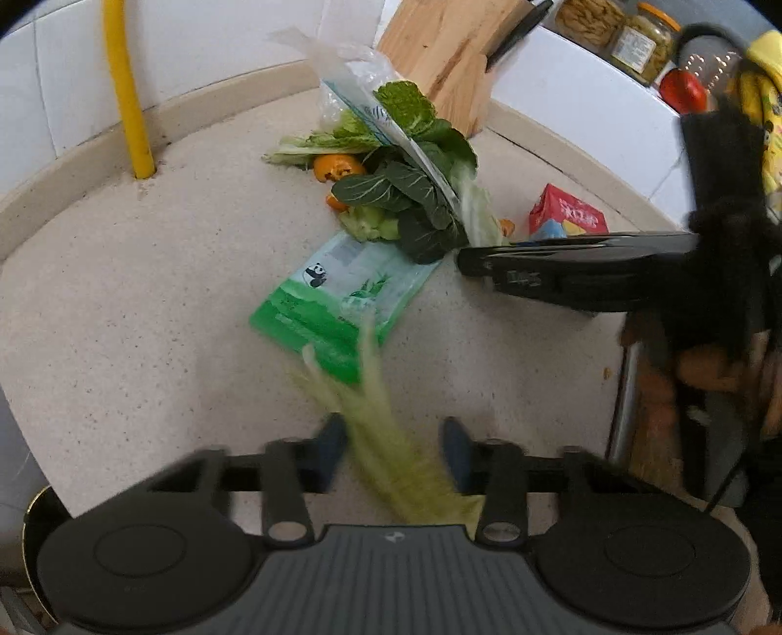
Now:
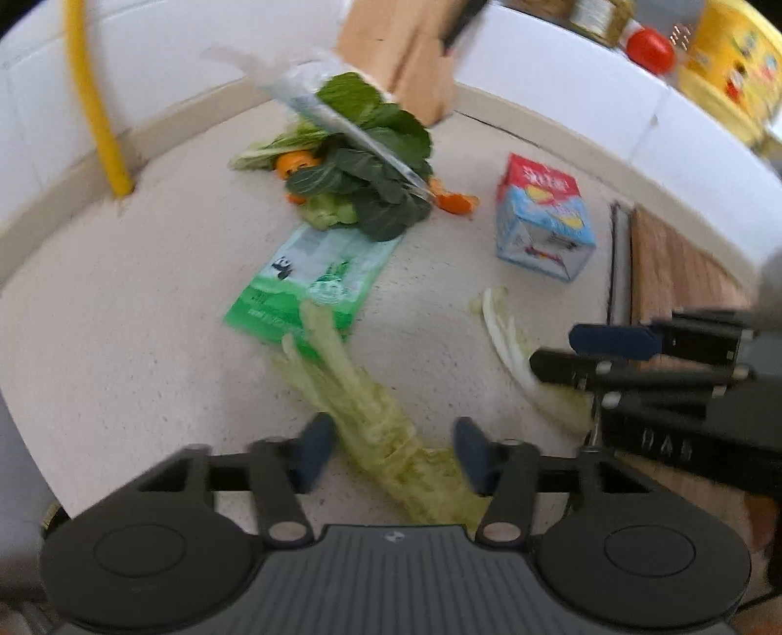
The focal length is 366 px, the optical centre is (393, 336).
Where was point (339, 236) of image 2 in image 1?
[377, 251]
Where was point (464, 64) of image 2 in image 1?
[500, 82]
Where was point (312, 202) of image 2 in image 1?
[355, 212]
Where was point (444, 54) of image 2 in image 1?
[486, 70]
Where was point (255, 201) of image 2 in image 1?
[289, 201]
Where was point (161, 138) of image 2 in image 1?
[188, 119]
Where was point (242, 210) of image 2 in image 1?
[275, 209]
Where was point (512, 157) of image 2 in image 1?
[548, 187]
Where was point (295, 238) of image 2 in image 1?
[332, 246]
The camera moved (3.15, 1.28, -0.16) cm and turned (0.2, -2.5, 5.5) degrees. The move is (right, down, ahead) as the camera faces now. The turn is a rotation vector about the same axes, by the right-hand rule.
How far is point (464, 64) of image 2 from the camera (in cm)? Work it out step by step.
Same point in image 1: (500, 82)
Lens distortion: too large to triangulate
Depth by eye ~ 37.7 cm
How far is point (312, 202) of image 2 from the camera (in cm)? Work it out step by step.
Same point in image 1: (355, 212)
Lens distortion: too large to triangulate
Depth by eye ~ 21.8 cm
